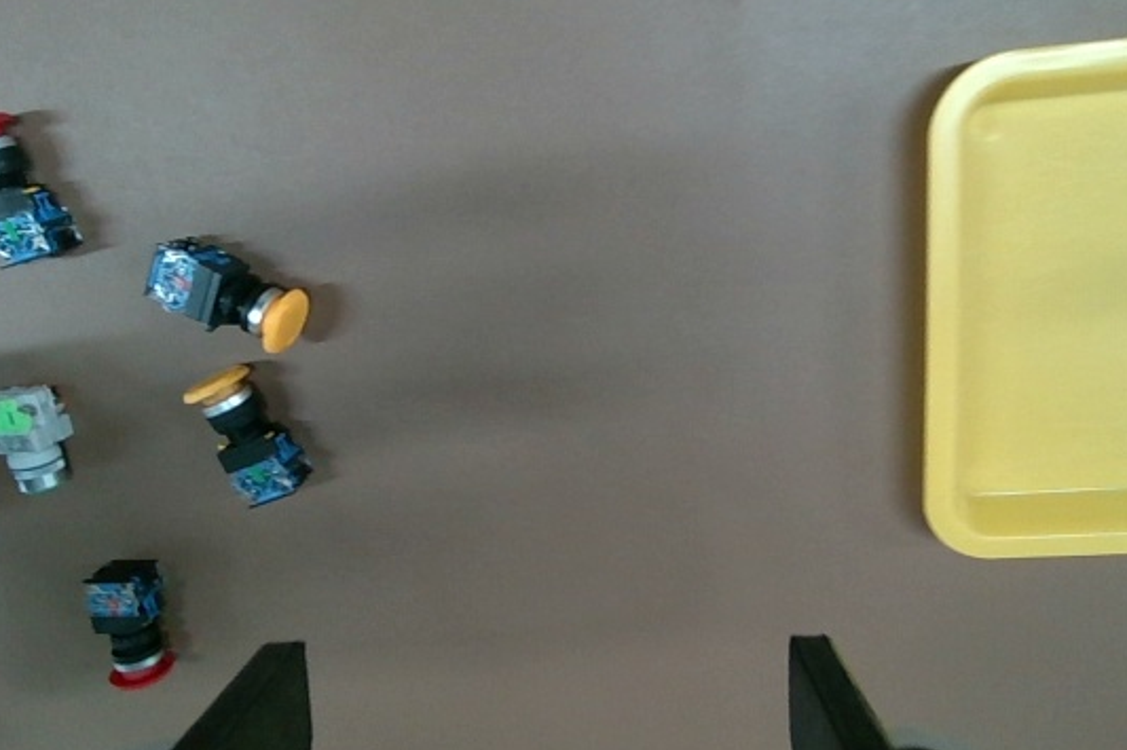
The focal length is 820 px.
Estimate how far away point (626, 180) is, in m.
0.43
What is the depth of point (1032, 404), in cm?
44.5
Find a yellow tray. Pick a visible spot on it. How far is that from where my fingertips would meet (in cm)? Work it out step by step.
Where the fingertips would meet: pixel (549, 653), depth ≈ 16.4 cm
Yellow tray: pixel (1102, 182), depth ≈ 40.7 cm
Ahead = object depth - fingertip depth = 40.7 - 16.4 = 24.3 cm
Right of the fingertips ≈ 26.1 cm
Down from the fingertips ≈ -14.7 cm
Total distance = √(ahead² + right² + down²) = √(24.3² + 26.1² + (-14.7)²) = 38.6 cm
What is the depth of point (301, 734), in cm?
14.6
